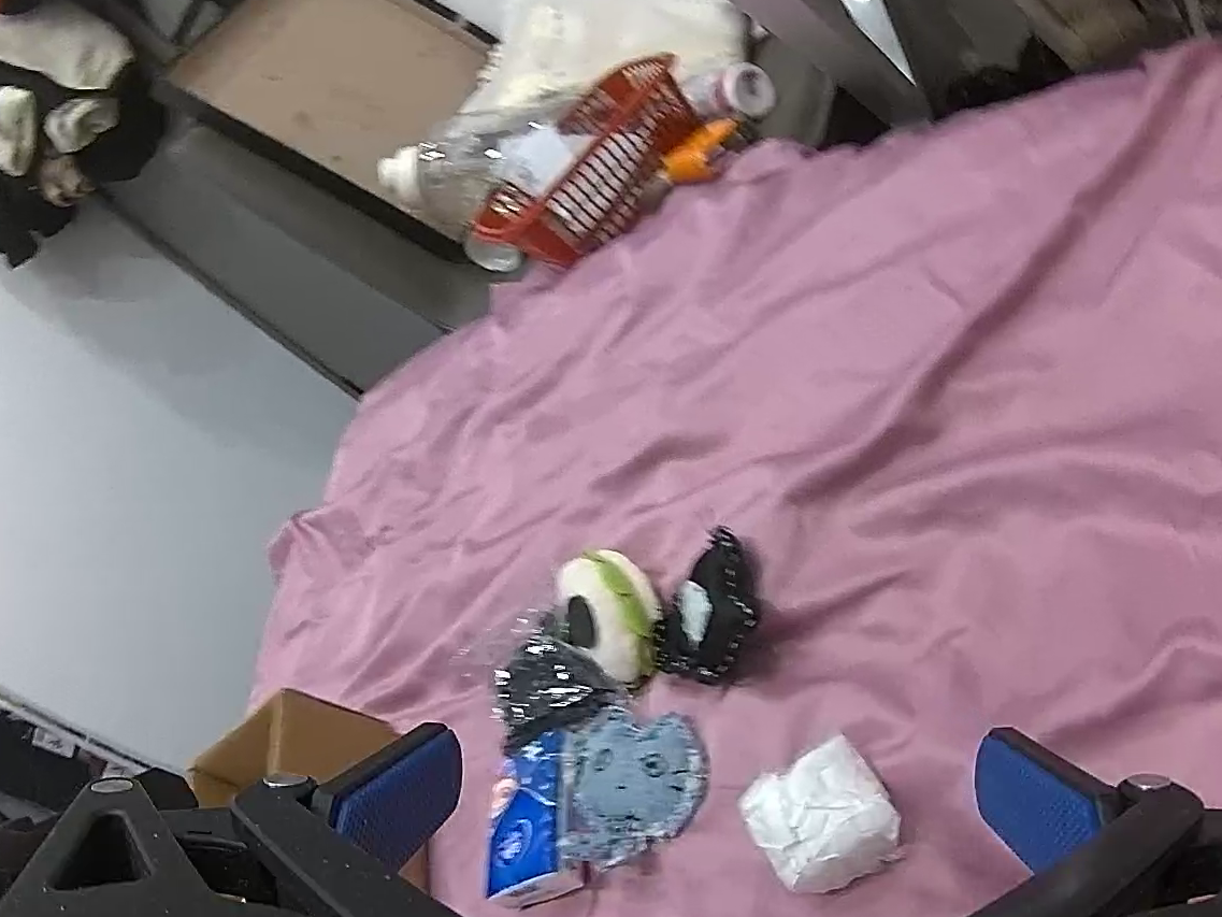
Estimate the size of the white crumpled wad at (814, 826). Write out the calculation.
Physical size ~ 4.3 cm
Edge pixels: (763, 854), (885, 788)
Size in pixels = sqrt((885 - 763)**2 + (854 - 788)**2) = 139 px
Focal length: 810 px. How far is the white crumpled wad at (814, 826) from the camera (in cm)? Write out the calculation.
Distance = focal length * physical size / size in pixels = 810 * 4.3 / 139 = 25.1 cm
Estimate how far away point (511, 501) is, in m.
0.48
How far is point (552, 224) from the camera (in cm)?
57.8
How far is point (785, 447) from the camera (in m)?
0.36
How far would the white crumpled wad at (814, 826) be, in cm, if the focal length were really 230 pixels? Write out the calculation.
Distance = focal length * physical size / size in pixels = 230 * 4.3 / 139 = 7.1 cm
